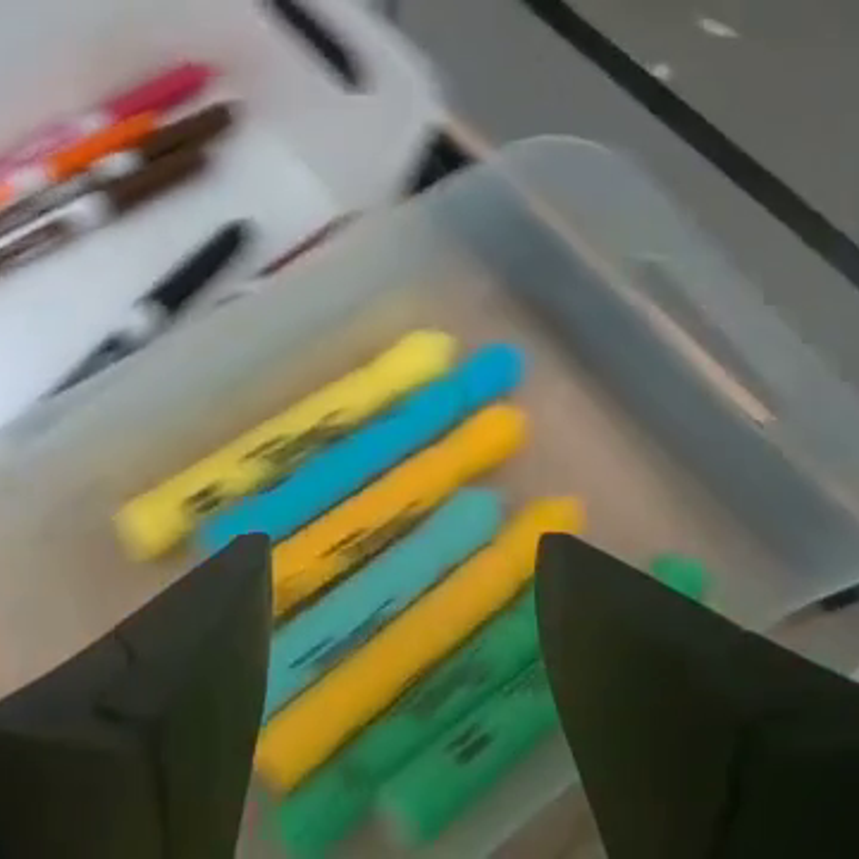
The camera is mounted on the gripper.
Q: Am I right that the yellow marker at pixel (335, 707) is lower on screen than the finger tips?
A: Yes.
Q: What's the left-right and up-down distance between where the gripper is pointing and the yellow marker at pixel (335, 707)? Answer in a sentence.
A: 0.011 m to the left and 0.086 m down should do it.
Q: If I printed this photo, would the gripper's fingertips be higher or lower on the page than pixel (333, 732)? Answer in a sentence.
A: In the photo, the gripper's fingertips appear higher than pixel (333, 732).
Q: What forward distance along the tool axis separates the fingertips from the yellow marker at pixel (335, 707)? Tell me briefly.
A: About 0.074 m along the axis.
